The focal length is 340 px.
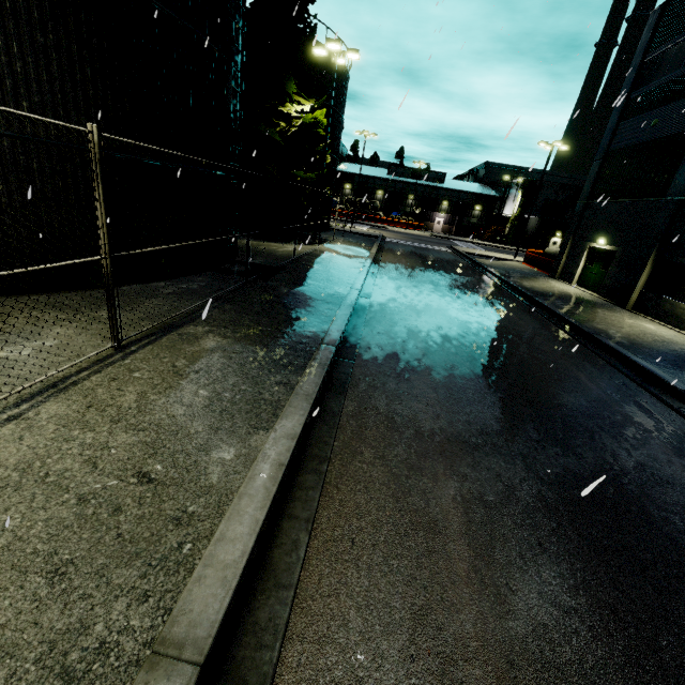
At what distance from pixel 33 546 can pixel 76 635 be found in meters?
0.83

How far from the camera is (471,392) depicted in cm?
636

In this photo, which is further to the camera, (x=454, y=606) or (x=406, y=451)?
(x=406, y=451)

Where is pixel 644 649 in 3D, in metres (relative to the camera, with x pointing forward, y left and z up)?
(2.71, -2.40, -2.43)

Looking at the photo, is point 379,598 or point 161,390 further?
point 161,390

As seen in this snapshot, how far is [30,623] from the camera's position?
7.81 feet

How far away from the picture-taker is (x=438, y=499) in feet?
12.5

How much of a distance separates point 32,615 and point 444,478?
12.6ft

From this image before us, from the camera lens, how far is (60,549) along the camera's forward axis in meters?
2.80

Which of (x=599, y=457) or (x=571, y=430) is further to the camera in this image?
(x=571, y=430)

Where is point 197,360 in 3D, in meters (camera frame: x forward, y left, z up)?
(5.77, 2.44, -0.30)

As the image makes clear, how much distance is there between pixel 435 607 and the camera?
9.06ft

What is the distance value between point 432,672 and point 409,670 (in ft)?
0.55

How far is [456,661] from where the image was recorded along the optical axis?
8.02 ft

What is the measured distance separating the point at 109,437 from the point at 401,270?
16139 millimetres

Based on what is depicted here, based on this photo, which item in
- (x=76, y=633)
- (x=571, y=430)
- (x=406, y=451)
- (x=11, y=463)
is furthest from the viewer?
(x=571, y=430)

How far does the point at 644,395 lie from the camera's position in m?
7.49

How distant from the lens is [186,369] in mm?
5457

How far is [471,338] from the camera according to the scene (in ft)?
30.5

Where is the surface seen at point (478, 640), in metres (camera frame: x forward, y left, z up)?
(2.59, -1.03, -2.25)

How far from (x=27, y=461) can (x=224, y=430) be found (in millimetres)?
1940

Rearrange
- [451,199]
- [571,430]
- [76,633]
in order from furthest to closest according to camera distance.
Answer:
[451,199], [571,430], [76,633]

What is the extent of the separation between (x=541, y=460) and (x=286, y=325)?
19.2ft
